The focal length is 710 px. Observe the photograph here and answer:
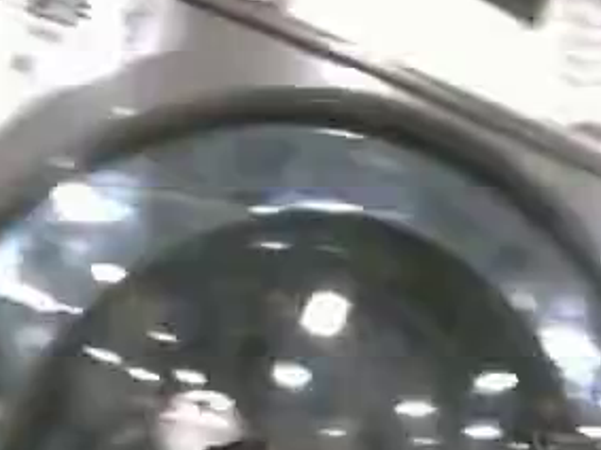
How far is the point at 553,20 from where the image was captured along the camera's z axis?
491mm

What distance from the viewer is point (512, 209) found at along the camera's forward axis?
499mm

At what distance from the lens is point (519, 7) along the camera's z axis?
485 millimetres

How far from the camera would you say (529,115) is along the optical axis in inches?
19.11

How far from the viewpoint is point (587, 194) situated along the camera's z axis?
0.500 meters

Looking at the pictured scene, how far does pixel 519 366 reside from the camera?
51.4cm

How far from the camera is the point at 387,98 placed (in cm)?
46.2

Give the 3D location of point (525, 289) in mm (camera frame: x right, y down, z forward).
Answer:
(167, 48, 506)

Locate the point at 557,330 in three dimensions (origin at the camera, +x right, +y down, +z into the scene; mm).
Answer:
(195, 79, 512)

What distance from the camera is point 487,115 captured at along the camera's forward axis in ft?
1.566

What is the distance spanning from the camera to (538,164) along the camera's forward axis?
1.607ft

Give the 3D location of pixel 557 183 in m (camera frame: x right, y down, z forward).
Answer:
(0.185, -0.030, 0.494)
